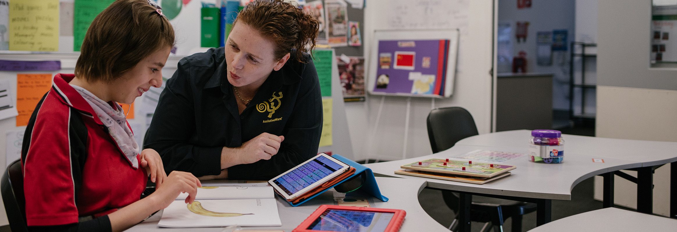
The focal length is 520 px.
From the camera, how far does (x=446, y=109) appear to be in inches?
109

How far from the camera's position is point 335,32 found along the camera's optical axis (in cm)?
478

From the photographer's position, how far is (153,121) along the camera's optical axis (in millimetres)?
1578

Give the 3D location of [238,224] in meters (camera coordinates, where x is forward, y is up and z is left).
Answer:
(1.12, -0.23, 0.22)

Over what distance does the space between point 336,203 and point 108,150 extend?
22.0 inches

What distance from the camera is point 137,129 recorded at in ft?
9.39

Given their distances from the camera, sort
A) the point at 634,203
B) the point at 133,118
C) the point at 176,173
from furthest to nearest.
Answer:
the point at 634,203, the point at 133,118, the point at 176,173

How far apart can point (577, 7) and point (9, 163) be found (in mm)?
7734

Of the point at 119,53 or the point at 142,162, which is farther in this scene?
the point at 142,162

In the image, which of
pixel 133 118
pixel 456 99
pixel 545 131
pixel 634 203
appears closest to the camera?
pixel 545 131

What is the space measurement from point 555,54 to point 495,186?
7.26 metres

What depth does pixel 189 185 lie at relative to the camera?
113 centimetres

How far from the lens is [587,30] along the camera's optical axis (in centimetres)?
775

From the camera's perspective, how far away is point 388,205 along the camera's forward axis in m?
1.32

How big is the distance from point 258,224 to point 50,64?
2.00 metres

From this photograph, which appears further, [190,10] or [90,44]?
[190,10]

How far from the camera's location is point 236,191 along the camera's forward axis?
1.40 m

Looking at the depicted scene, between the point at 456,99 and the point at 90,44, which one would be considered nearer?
the point at 90,44

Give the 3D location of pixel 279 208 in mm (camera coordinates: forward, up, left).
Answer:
(1285, -232, 147)

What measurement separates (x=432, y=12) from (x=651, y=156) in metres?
2.80

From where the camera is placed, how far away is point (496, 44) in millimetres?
4438

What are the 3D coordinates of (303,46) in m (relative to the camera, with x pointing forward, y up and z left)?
(1.58, 0.21, 0.11)

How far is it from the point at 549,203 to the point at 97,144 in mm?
1261
